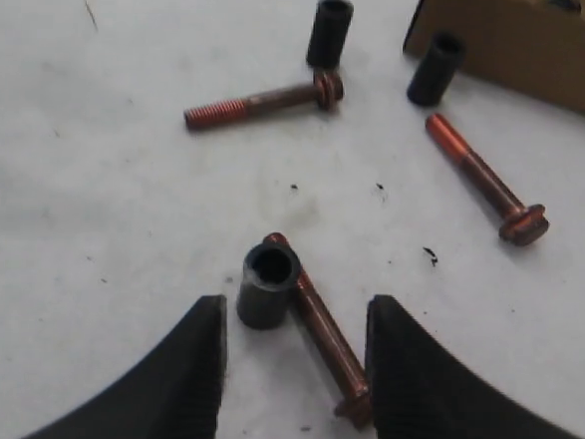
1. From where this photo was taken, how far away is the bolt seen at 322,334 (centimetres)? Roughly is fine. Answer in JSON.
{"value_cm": 17}
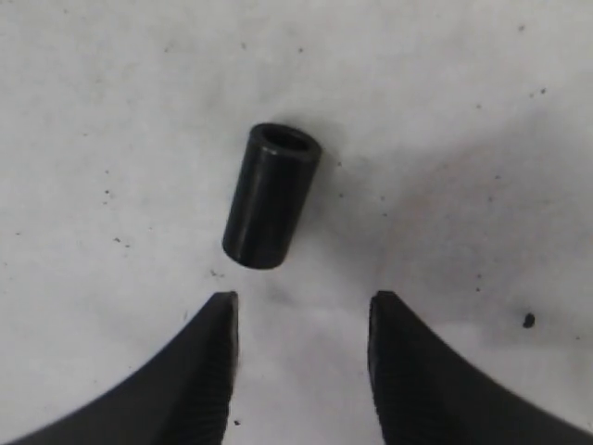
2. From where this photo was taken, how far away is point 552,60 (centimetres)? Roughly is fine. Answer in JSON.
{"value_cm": 10}
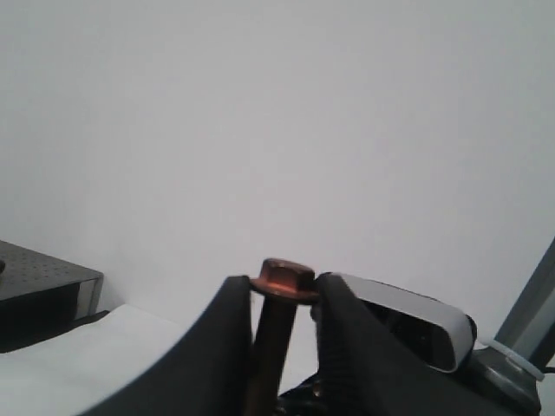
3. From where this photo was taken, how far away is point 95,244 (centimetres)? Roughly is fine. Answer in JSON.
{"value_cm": 85}
